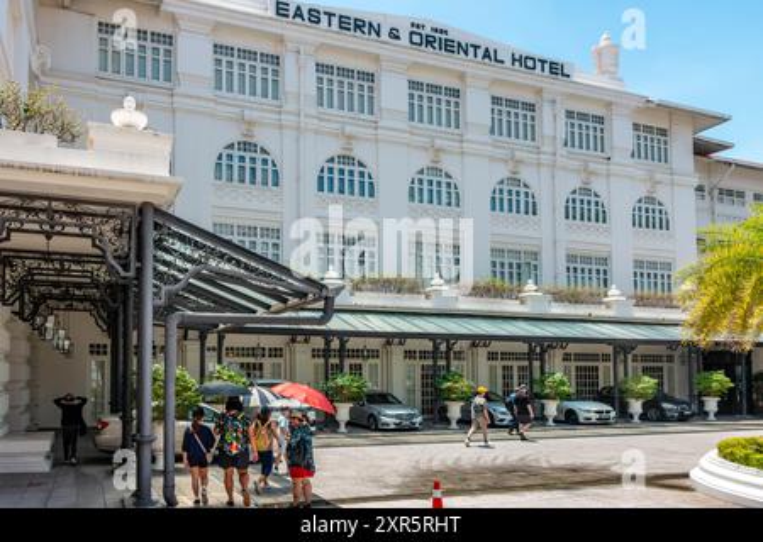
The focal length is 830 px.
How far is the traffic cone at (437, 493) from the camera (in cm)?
925.0
